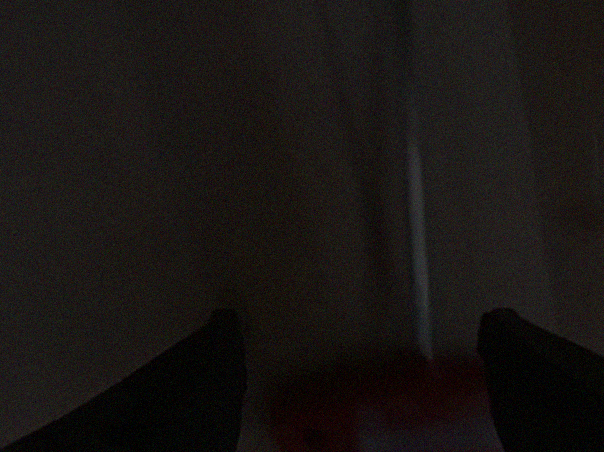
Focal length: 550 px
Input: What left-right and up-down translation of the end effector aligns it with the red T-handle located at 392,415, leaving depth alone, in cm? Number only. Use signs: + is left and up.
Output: -0.8, -2.9
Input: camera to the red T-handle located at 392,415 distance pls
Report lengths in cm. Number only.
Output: 12.9
